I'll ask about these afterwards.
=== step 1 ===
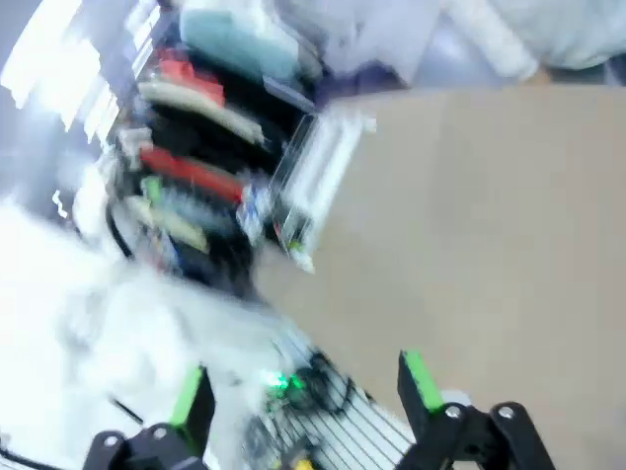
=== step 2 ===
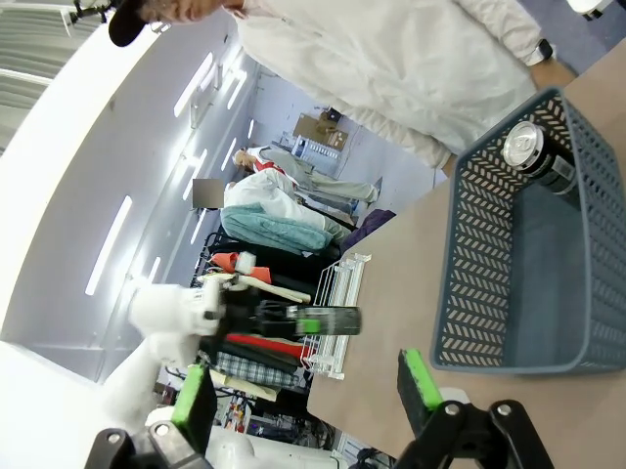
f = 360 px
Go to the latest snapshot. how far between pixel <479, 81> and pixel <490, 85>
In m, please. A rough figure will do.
~0.02 meters
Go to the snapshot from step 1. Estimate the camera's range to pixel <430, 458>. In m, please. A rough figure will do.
That's 0.08 meters.
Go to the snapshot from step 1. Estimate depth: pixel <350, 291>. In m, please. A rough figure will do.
That's 0.62 meters.
